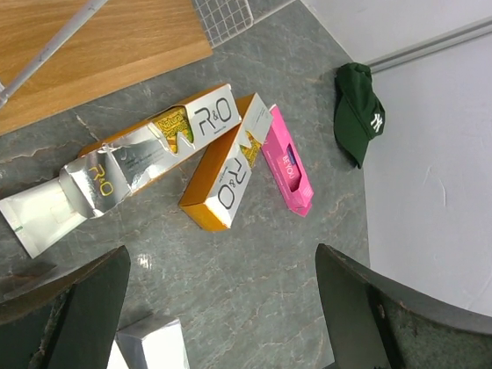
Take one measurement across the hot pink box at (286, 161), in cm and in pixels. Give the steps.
True size: about 4.9 cm
Edges: (271, 169), (299, 156)
Size in pixels = sqrt((299 - 271)^2 + (169 - 156)^2) = 31 px
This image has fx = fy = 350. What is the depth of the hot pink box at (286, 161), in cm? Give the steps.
Distance from the camera = focal length * true size / size in pixels = 350 * 4.9 / 31 = 55.3 cm
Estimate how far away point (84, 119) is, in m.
0.31
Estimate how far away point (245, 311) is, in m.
0.45
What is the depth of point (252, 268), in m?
0.47
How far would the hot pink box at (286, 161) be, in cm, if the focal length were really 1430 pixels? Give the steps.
Distance from the camera = focal length * true size / size in pixels = 1430 * 4.9 / 31 = 226.0 cm
